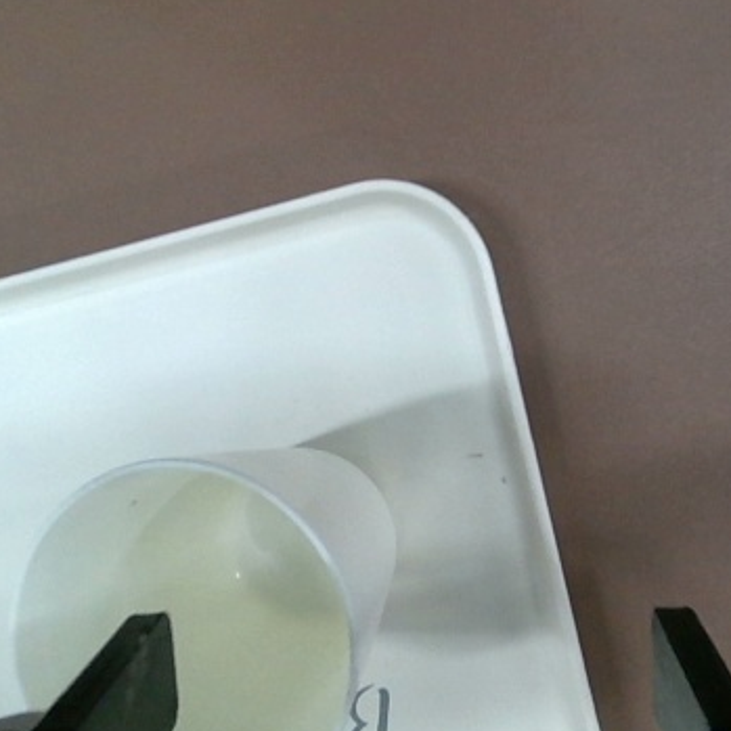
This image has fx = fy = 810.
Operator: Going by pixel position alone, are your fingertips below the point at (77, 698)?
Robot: Nope.
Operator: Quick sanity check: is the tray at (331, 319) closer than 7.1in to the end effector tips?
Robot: Yep.
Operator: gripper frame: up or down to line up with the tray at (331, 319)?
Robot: Up.
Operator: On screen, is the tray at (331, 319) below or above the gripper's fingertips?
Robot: Above.
